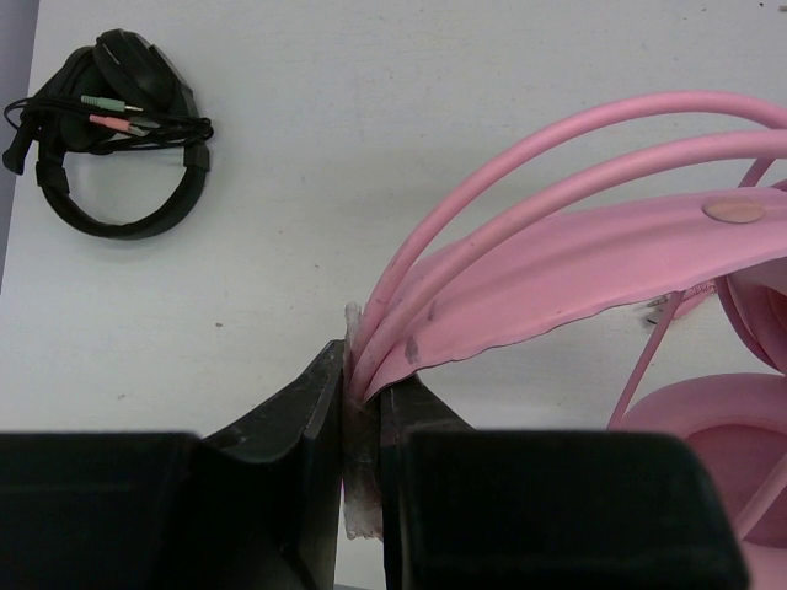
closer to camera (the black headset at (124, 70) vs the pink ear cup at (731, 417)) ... The pink ear cup
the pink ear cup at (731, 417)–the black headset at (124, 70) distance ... 48.1 centimeters
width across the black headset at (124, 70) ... 16.7 centimeters
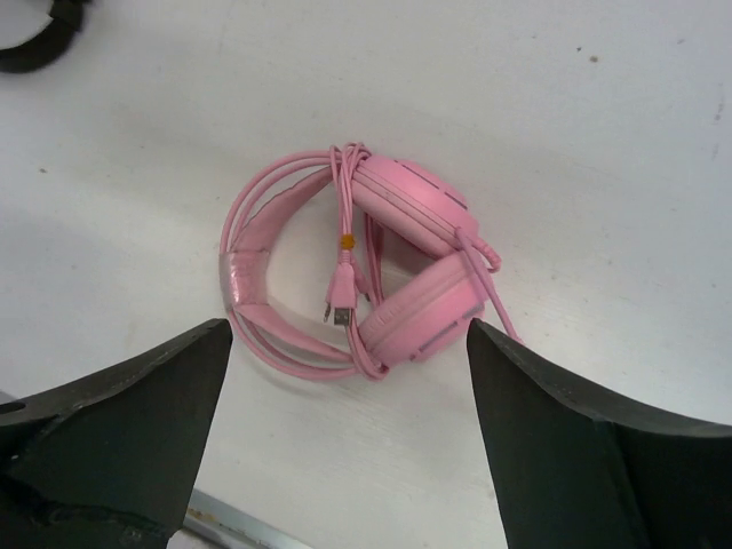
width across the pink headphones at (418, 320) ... 20.5 centimeters
